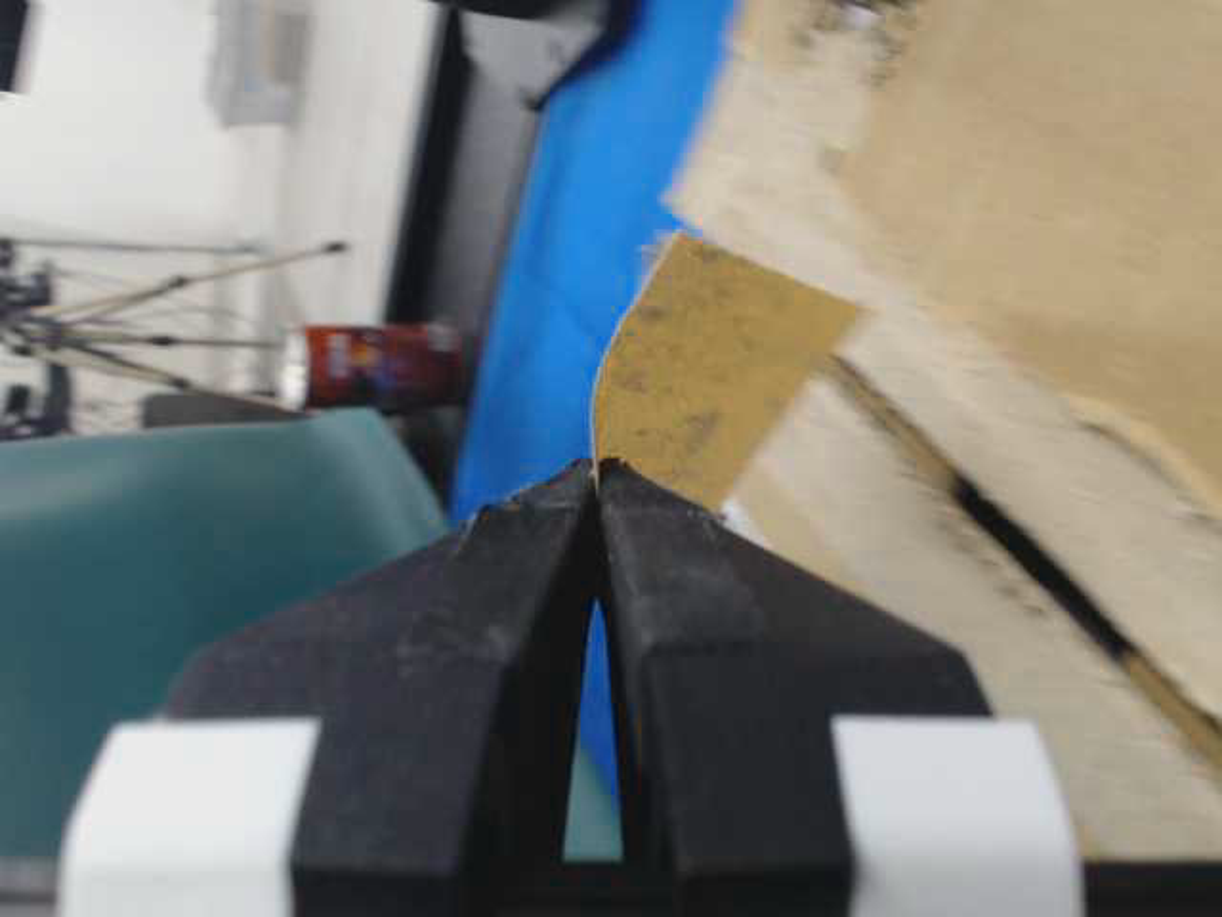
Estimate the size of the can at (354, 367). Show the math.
Actual size ~ 12.9 cm
Endpoints: (281, 369), (462, 366)
Size in the image = sqrt((462 - 281)**2 + (369 - 366)**2) = 181 px
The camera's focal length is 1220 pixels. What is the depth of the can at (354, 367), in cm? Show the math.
Depth = focal length * actual size / size in the image = 1220 * 12.9 / 181 = 87.0 cm
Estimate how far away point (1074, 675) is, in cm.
18.3
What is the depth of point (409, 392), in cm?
86.9
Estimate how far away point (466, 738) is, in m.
0.068
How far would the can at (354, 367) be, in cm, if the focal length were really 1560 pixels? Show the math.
Depth = focal length * actual size / size in the image = 1560 * 12.9 / 181 = 111.2 cm
